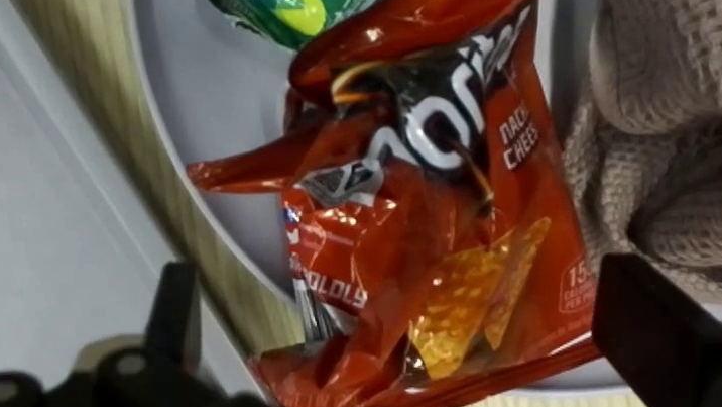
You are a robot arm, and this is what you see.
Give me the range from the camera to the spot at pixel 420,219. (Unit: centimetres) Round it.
17
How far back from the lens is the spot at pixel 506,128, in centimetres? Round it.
19
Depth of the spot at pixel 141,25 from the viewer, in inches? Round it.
8
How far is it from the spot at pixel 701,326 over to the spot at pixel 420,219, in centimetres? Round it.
6
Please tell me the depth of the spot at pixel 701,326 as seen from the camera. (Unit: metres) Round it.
0.13
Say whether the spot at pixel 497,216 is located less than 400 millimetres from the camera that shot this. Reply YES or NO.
YES
